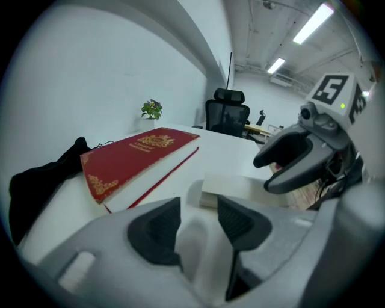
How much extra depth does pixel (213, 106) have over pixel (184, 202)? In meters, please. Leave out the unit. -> 0.807
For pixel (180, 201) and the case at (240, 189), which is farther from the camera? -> case at (240, 189)
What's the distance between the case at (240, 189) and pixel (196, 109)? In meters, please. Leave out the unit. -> 1.038
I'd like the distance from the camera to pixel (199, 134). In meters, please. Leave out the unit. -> 0.442
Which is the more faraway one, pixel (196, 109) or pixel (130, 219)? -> pixel (196, 109)
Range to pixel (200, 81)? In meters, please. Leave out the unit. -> 0.864
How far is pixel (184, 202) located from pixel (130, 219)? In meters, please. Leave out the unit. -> 0.090
